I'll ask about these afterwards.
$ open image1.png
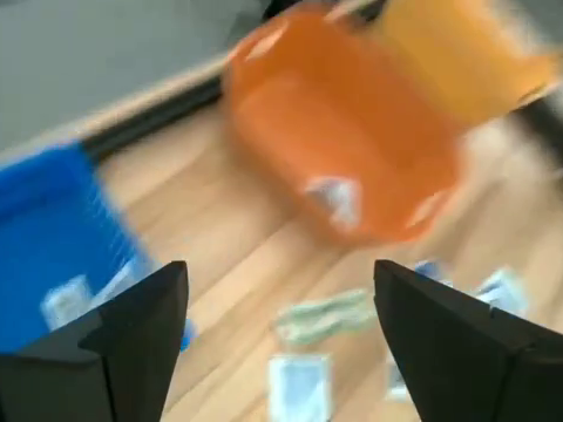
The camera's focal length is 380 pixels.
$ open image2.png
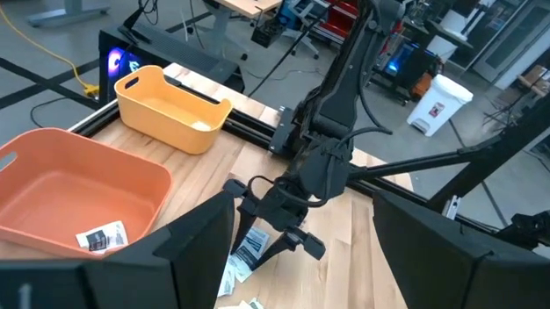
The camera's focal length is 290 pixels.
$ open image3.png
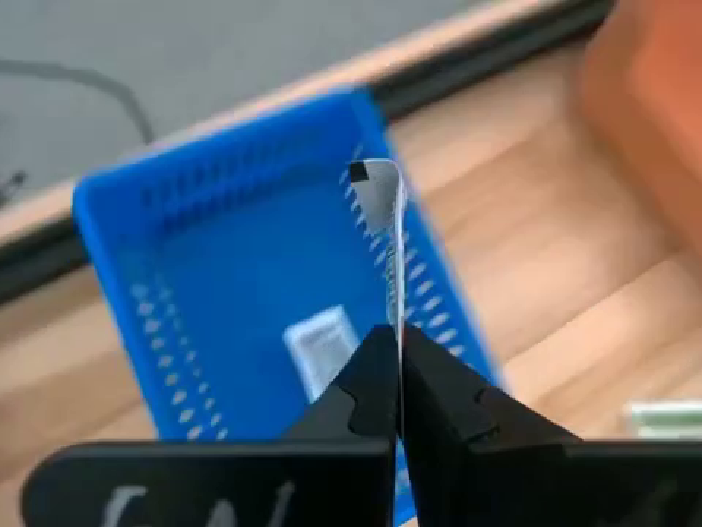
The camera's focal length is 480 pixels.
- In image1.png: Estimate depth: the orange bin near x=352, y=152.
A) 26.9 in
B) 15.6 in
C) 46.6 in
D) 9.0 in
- B
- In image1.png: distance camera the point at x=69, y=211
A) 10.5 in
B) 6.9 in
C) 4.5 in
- A
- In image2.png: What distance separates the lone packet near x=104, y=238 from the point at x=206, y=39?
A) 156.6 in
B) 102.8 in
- B
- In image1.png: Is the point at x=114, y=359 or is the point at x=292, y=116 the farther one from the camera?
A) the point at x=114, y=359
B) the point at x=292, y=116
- B
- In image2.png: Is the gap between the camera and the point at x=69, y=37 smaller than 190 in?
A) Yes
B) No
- A
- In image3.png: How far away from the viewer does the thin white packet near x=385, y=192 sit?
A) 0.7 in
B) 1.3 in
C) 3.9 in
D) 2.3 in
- C
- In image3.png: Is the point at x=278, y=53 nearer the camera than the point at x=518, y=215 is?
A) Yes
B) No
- B
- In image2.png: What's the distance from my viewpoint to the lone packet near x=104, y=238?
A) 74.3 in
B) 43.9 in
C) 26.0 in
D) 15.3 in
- D
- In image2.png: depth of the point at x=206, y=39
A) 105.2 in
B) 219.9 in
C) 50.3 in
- A
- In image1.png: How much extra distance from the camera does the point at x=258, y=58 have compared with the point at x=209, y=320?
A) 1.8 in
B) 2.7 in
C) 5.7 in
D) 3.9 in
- A
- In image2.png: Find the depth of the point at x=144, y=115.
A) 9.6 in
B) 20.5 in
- B
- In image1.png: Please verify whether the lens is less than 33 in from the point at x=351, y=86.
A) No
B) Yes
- B
